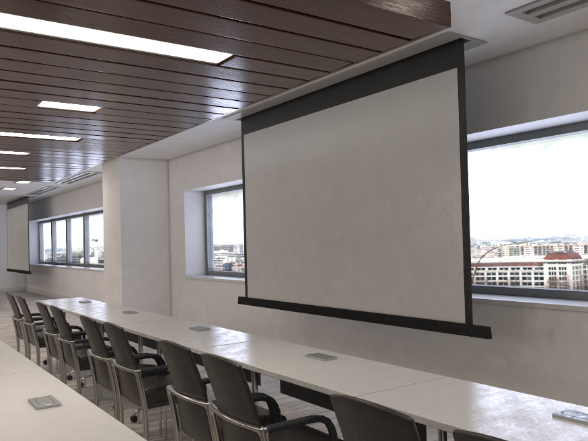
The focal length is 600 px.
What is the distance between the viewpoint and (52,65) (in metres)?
3.33

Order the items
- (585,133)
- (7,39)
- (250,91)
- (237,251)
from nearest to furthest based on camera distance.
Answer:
(7,39), (250,91), (585,133), (237,251)

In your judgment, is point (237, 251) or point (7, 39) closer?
point (7, 39)

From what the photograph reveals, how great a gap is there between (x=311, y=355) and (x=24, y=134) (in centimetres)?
354

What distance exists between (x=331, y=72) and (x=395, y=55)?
1.40 meters

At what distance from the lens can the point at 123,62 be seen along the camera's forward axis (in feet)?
10.9

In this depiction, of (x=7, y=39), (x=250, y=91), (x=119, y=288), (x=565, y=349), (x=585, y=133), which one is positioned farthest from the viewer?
(x=119, y=288)

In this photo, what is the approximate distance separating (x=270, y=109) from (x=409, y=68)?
2.06 metres

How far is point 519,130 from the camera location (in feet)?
16.7

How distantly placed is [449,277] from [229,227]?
17.8 ft

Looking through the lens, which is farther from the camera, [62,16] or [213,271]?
[213,271]

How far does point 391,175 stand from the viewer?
510cm

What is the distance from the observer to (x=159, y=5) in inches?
99.9

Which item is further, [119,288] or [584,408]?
[119,288]

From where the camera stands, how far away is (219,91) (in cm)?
401

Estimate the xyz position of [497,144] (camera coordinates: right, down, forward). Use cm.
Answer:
(183, -69, 542)

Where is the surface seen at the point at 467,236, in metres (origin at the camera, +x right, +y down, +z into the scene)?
(1.29, 0.12, 4.46)

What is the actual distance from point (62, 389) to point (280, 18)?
1.99 m

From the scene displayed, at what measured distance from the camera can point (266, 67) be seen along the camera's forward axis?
3.48 m

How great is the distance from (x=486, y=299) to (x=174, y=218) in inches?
250

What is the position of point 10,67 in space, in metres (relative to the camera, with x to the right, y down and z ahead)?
(-1.59, -0.86, 3.33)

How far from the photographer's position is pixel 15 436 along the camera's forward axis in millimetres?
2072

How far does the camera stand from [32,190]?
15.2 meters
